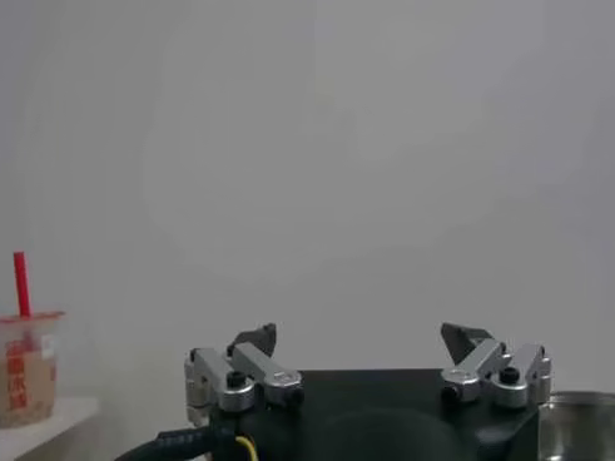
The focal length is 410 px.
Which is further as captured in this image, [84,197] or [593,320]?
[84,197]

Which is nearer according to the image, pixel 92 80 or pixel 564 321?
pixel 564 321

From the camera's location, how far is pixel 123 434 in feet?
2.219

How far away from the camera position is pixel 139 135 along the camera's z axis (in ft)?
2.264

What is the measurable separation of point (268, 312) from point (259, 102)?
0.334m

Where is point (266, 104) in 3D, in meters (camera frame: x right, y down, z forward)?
(-0.065, -0.200, 0.663)

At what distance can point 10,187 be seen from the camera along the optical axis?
71.8 centimetres

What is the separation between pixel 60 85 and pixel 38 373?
45.6cm

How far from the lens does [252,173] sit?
663 mm

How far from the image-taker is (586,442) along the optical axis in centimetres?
42.2

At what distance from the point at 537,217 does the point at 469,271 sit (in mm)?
134

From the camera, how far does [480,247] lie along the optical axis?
0.613 metres

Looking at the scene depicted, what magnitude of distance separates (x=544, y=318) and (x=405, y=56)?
0.457 m

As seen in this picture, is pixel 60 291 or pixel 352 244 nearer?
pixel 352 244

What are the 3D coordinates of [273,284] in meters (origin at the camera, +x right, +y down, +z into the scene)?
(-0.052, 0.085, 0.653)

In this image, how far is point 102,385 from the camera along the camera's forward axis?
2.246ft

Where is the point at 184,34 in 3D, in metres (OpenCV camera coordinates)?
(-0.198, -0.318, 0.684)

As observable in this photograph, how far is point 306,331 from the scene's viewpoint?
2.111 feet

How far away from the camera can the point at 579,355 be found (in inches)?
23.16

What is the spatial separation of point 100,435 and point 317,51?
70.6 centimetres

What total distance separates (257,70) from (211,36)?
9.6 cm
